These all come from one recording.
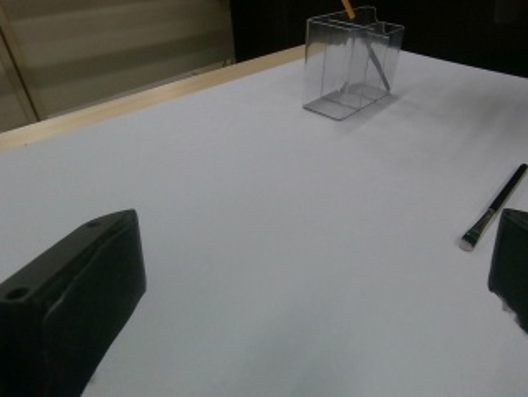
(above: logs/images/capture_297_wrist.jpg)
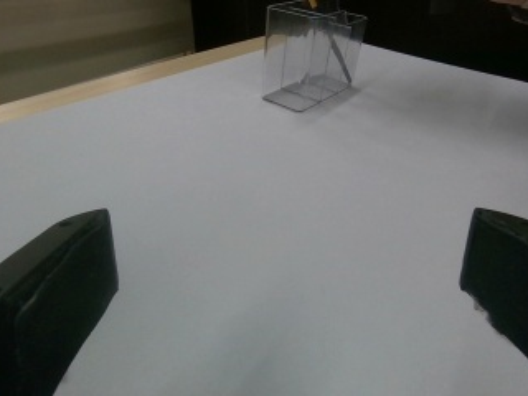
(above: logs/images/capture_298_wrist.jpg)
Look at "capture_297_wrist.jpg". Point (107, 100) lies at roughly 1.54 metres from the camera.
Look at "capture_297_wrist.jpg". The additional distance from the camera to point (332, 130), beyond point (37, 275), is 0.33 metres.
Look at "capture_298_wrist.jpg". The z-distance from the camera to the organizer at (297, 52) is 0.37 metres.
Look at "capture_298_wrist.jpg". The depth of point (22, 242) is 0.22 metres.
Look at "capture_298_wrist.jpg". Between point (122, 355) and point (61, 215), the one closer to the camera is point (122, 355).
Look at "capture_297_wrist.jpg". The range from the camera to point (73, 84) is 1.42 metres.
